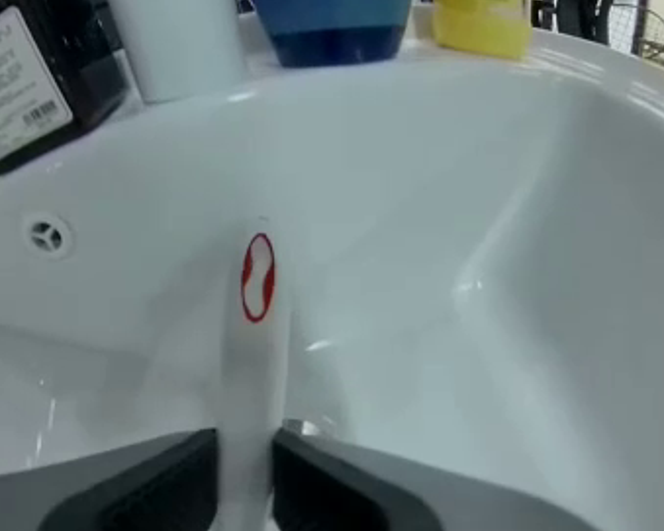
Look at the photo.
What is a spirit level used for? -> It is used to check whether a surface is perfectly horizontal or vertical.
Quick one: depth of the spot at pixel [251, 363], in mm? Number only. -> 104
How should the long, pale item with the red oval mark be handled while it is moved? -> Keep a steady, moderate grip on it and lift it clear so it doesn't knock against the basin.
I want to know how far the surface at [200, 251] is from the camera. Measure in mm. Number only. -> 149
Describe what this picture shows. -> A gripper with dark fingertips holds a long, pale item with a red oval mark over a glossy white basin, with black, white, blue and yellow containers along the rim.
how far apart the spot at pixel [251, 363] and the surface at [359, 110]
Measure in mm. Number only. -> 123
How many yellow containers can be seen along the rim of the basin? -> There is one yellow container.
